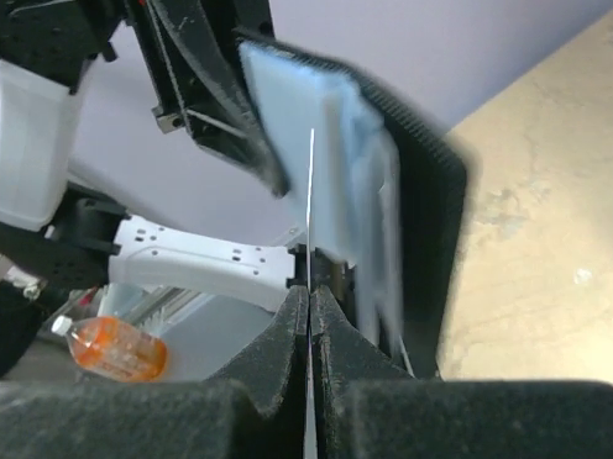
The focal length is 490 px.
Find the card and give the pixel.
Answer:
(318, 202)

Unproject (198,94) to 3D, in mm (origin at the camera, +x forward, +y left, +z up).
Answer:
(270, 60, 74)

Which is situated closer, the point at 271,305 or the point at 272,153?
the point at 272,153

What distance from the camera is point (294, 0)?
0.646 m

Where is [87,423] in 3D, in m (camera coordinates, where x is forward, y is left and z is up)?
(0.033, 0.015, -0.013)

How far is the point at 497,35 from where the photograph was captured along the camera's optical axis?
69.3 cm

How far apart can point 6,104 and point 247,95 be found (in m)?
0.231

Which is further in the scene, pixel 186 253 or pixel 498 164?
pixel 498 164

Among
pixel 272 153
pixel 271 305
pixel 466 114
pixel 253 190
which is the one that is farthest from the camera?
pixel 253 190

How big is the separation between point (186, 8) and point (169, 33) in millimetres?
14

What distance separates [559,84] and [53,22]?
23.96 inches

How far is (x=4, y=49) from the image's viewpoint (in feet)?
1.079

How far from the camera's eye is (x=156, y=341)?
36.70 inches

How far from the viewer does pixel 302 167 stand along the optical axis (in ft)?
0.736

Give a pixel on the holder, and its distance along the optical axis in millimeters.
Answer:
[345, 174], 173 millimeters

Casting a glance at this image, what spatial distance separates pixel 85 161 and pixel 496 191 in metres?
0.614

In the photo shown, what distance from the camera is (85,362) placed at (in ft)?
2.768

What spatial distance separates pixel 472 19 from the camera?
677 mm

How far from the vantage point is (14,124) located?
1.242 ft
